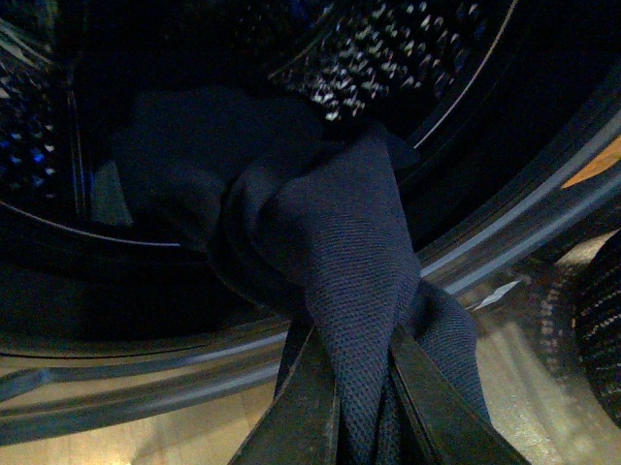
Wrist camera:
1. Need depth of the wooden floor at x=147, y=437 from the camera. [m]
about 0.489 m
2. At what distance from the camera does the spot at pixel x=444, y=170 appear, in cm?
about 34.3 cm
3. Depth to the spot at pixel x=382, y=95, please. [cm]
about 38.5 cm
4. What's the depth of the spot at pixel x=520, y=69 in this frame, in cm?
about 26.9 cm
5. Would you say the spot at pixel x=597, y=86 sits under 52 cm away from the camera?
yes
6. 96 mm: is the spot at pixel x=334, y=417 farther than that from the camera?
no
